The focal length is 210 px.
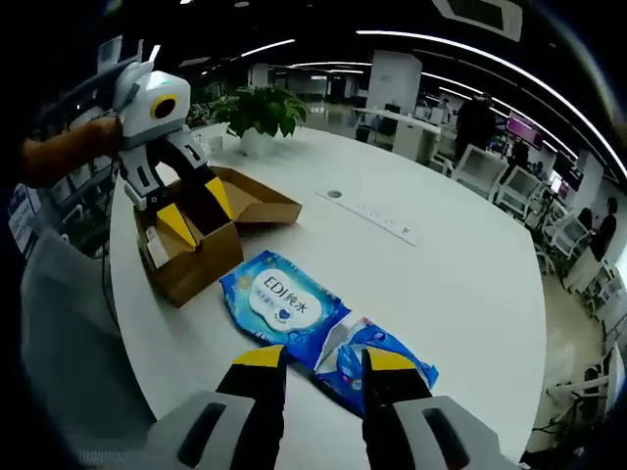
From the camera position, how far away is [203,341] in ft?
0.802

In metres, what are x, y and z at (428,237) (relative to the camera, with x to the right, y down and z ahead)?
(0.252, -0.034, 0.452)

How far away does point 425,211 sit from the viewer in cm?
54.1

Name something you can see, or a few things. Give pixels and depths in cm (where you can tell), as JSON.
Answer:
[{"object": "cardboard box", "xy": [211, 236], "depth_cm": 27.3}, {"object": "cable port", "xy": [334, 194]}, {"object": "potted plant", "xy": [259, 113], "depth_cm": 59.0}, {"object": "wipes pack", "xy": [313, 327], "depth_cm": 25.3}]

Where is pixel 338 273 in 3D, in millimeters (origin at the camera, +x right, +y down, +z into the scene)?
(26, 38, 358)

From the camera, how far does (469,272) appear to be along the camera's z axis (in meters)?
0.381

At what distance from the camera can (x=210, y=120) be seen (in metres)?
4.005

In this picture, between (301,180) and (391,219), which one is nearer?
(391,219)

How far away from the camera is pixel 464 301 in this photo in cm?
32.7

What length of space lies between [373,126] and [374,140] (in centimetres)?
47.5

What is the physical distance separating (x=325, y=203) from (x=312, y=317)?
33.0 cm

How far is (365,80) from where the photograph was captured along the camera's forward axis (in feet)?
13.860

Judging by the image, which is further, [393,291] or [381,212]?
[381,212]

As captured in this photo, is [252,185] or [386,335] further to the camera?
[252,185]

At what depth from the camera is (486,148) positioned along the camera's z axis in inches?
66.48

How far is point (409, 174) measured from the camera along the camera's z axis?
2.387 feet

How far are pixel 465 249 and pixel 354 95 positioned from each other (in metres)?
6.126

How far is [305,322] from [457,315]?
10.56 inches
